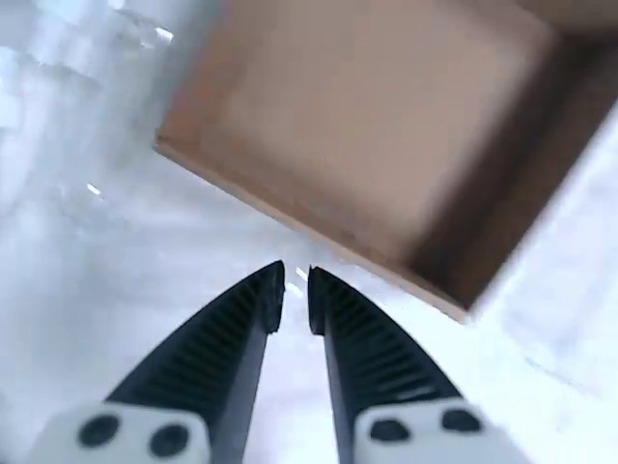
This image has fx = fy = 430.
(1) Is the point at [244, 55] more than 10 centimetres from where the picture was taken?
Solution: yes
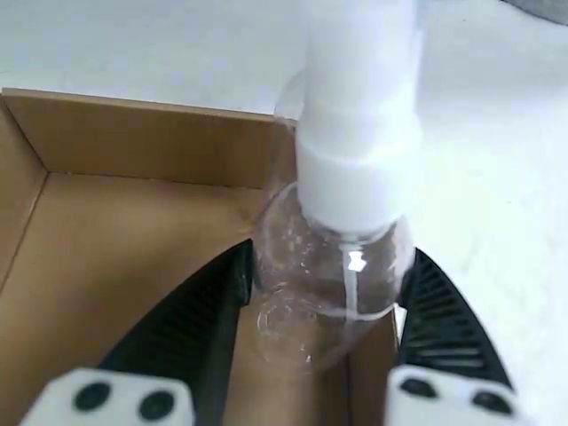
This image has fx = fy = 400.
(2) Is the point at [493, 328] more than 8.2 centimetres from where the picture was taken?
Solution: yes
